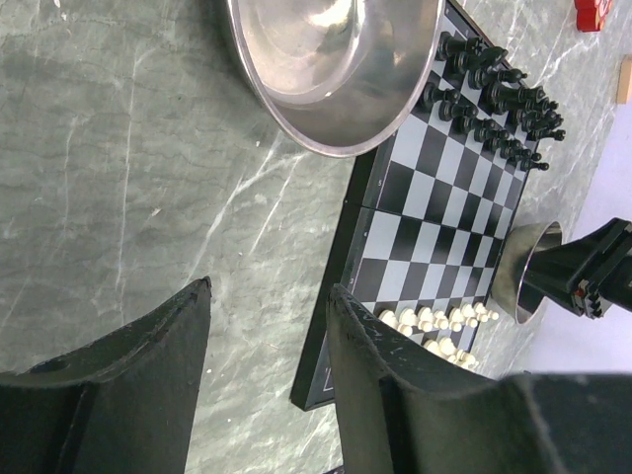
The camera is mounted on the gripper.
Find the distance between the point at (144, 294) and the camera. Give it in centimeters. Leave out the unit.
18.9
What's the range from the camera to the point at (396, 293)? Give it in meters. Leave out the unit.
0.327
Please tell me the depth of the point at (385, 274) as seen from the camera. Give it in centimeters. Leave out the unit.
30.8
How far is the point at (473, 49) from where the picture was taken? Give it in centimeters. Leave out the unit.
27.2
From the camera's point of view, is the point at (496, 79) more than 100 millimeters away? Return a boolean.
True
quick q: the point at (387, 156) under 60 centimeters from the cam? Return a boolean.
True
